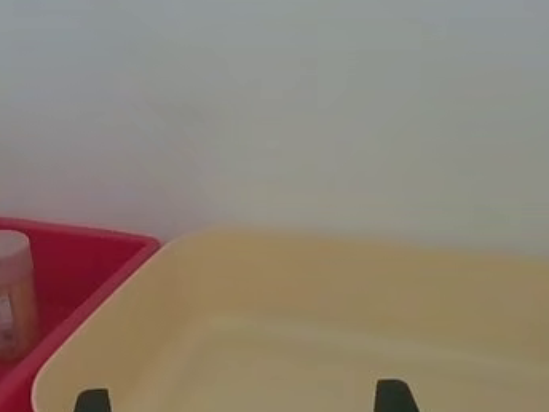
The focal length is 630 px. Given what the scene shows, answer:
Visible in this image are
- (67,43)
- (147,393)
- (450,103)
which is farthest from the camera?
(67,43)

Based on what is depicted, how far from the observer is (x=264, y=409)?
0.38m

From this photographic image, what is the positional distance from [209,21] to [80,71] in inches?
4.13

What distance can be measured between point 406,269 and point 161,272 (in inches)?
6.57

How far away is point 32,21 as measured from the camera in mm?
450

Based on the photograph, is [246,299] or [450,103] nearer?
[450,103]

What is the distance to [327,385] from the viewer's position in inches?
16.08

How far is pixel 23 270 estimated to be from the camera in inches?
15.69

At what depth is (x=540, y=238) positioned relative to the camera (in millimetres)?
434

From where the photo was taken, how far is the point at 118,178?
1.576ft

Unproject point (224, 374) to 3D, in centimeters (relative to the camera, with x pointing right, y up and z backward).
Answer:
(-3.4, -11.4, -41.4)

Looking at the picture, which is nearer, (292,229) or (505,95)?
(505,95)

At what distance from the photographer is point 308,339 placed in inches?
17.97

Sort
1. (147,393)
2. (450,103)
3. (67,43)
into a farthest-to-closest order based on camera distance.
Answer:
(67,43) → (450,103) → (147,393)

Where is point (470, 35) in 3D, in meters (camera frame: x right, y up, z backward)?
(0.117, 0.102, -0.402)

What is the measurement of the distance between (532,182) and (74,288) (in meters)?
0.33

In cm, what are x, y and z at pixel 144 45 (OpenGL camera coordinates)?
(-9.1, 11.0, -44.0)

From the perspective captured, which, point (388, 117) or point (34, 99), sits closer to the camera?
point (388, 117)

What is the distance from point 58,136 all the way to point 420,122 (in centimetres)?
26.6

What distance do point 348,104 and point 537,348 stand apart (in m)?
0.20

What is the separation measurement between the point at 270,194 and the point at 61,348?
206 mm

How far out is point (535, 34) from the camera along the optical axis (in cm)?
39.6

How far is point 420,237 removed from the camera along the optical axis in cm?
44.6
